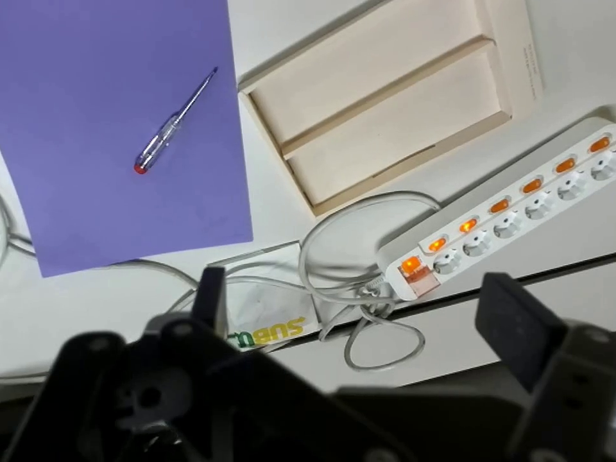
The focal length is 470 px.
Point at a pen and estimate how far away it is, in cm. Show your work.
Position in the image: (167, 131)
Endpoints: (136, 172), (215, 67)
Size in the image = sqrt((215 - 136)**2 + (172 - 67)**2) = 131 px
Actual size ~ 14.3 cm
Depth = focal length * actual size / size in the image = 470 * 14.3 / 131 = 51.3 cm
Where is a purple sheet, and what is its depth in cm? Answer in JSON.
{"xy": [94, 122], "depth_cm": 50.0}
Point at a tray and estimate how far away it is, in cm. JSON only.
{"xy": [390, 98], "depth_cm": 50.6}
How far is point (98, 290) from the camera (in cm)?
61.3
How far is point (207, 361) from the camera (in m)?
0.102
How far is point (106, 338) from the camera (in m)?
0.109
